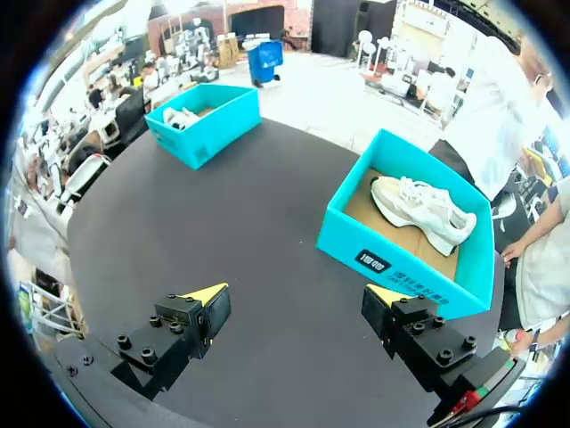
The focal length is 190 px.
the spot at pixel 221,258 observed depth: 0.361 m
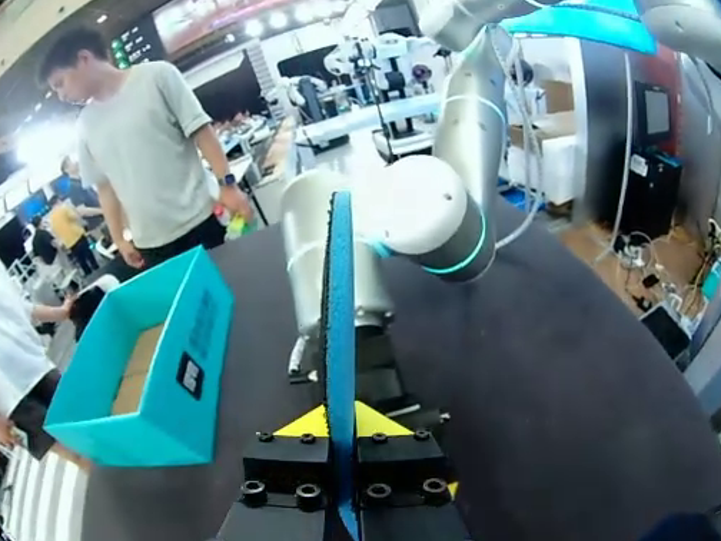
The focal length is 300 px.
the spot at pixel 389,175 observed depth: 0.287 m
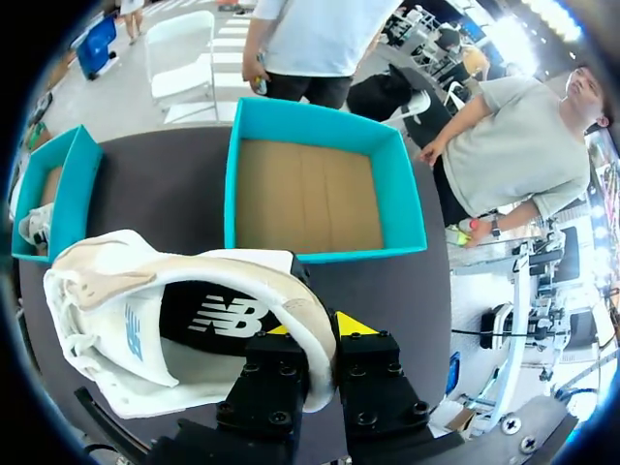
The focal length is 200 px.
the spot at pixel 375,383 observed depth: 0.062 m
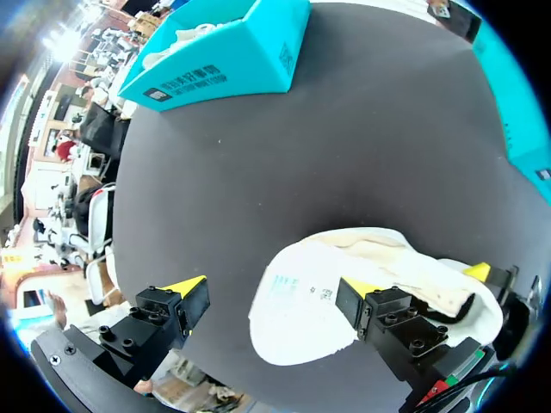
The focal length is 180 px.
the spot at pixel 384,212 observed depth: 0.190 m
